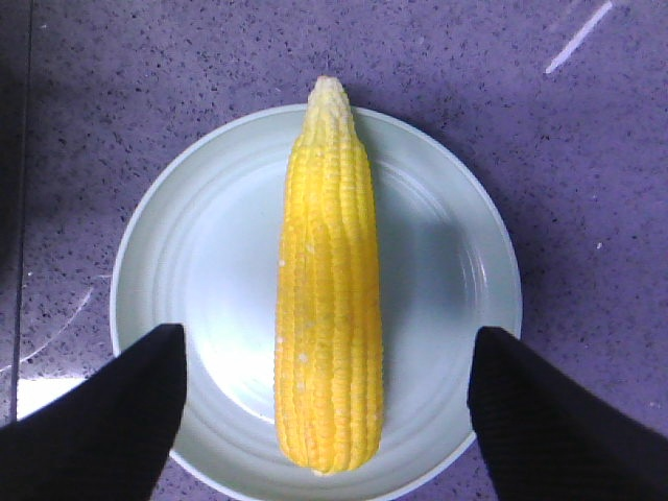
Do the jaws appear to the left of the pale green plate at (438, 271)? (yes/no) Yes
right or left: where does the pale green plate at (438, 271) have to go to get to the bright cob at (325, 209)? left
Would the fingertips undershoot the pale green plate at (438, 271) if the gripper advanced 19 centimeters? (yes/no) No
Picture the gripper moving 20 centimeters forward the way it points: would its fingertips end up short of the bright cob at (325, 209)? (yes/no) No
